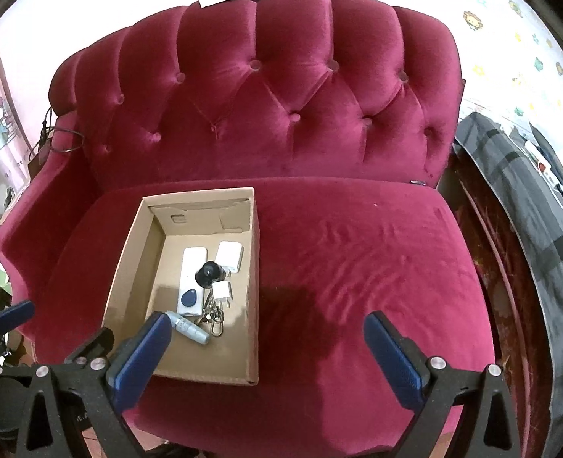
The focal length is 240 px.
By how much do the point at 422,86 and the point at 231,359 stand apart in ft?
2.30

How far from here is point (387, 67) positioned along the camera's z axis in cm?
41.3

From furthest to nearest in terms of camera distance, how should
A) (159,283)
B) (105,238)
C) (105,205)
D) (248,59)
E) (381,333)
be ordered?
(105,205)
(105,238)
(248,59)
(159,283)
(381,333)

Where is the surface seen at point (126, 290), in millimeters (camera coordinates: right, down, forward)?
(-244, 94, 302)

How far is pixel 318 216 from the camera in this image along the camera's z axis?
1.619ft

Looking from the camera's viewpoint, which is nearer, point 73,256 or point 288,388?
point 288,388

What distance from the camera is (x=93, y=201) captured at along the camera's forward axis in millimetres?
577

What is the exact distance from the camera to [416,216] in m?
0.49

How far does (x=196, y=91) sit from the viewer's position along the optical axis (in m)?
0.46

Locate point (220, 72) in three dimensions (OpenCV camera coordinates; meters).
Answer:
(-0.132, -0.361, 0.438)

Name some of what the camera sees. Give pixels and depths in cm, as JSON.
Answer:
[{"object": "sofa", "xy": [350, 266], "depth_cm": 41.8}]

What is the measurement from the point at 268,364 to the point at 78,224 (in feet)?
2.18

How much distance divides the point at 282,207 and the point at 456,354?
0.47 m

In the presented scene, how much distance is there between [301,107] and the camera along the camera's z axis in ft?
1.60

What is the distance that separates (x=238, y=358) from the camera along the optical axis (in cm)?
31.8

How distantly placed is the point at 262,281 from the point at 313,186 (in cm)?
27.3

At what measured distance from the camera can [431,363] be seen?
64 millimetres
